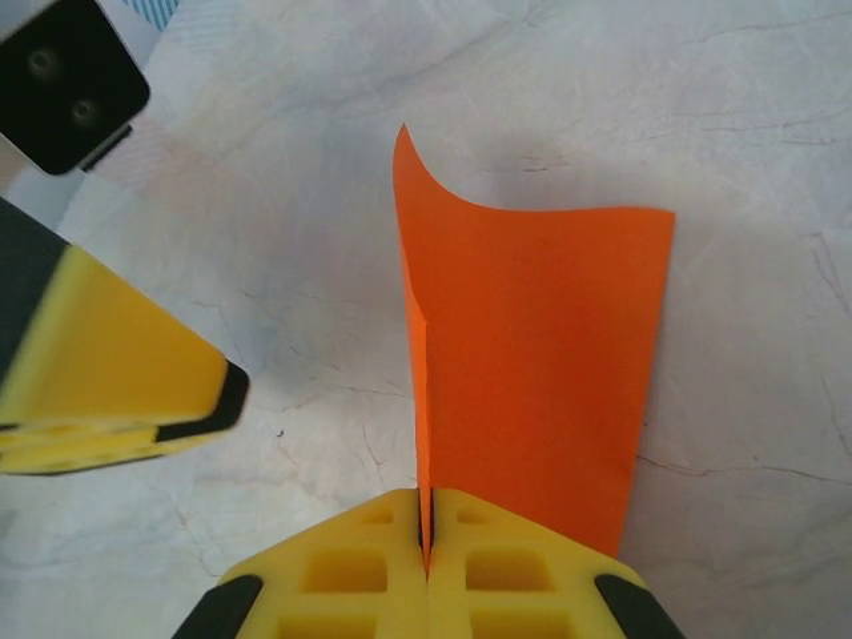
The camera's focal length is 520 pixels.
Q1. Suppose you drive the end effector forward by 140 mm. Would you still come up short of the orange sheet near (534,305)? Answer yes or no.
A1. no

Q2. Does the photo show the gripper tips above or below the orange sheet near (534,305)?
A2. below

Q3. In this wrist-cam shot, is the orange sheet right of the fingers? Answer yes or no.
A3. yes

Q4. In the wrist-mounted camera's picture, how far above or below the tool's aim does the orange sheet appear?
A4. 12 mm up

